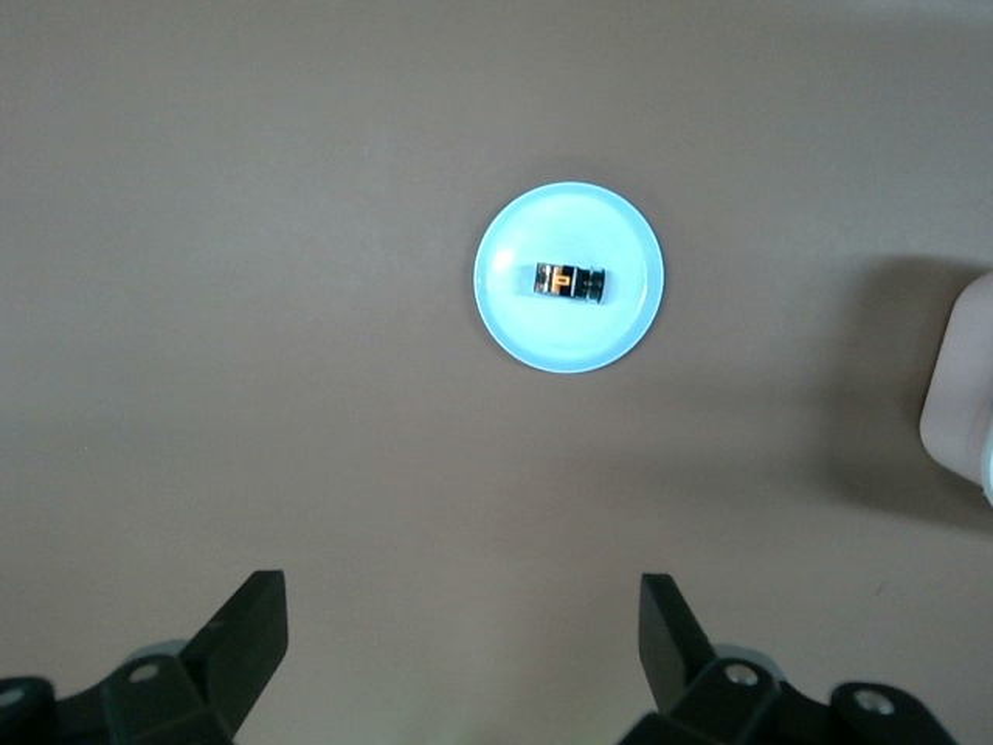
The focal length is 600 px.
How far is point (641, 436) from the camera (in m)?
0.622
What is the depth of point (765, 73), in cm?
56.8
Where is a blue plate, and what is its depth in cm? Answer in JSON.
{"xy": [570, 224], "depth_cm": 59.5}
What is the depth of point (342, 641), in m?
0.682
